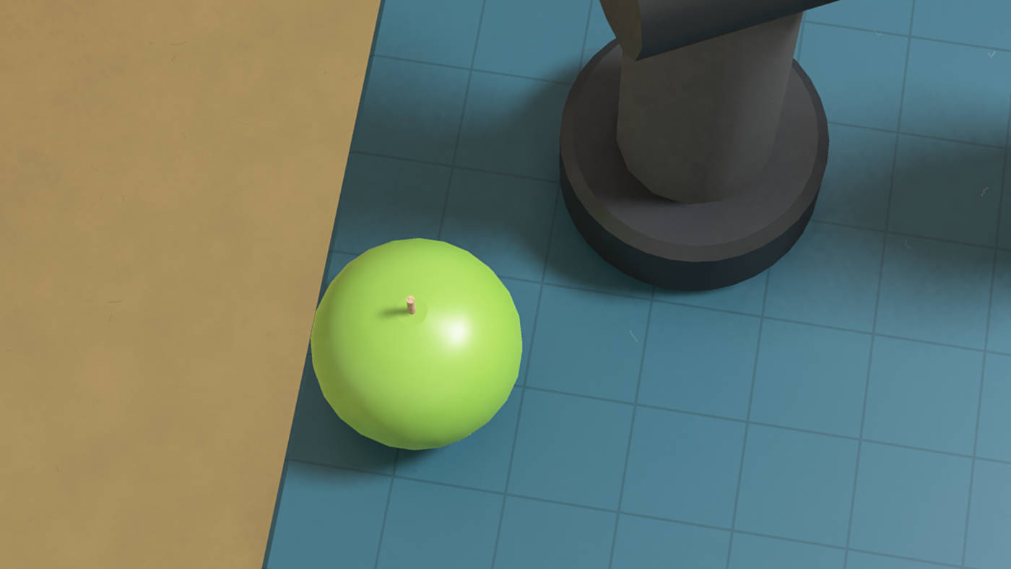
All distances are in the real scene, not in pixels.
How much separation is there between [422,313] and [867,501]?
161mm

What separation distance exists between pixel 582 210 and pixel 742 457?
0.096 m

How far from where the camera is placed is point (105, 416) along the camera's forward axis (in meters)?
1.567

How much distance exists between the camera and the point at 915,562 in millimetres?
774

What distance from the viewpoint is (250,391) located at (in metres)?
1.572

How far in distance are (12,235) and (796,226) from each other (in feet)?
3.047

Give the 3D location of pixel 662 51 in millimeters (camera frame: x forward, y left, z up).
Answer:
(648, -42, 63)

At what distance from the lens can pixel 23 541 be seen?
5.047 feet

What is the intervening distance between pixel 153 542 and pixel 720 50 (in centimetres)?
93.5

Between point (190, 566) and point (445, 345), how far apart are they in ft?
2.720

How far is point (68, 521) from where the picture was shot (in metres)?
1.543

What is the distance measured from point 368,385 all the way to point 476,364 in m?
0.034

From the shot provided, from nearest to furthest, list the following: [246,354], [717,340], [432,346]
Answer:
[432,346]
[717,340]
[246,354]

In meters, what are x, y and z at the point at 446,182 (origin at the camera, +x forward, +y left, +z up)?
(0.823, 0.020, 0.035)

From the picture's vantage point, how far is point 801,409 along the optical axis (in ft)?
2.601

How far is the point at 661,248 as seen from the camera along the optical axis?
0.778 metres

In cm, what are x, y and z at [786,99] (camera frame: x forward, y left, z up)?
(79.4, -9.3, 6.1)

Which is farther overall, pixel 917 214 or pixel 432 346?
pixel 917 214

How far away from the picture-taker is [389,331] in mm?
739

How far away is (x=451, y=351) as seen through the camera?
0.739 m

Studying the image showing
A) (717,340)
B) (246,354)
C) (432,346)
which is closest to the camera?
(432,346)

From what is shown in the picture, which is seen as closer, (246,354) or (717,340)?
(717,340)
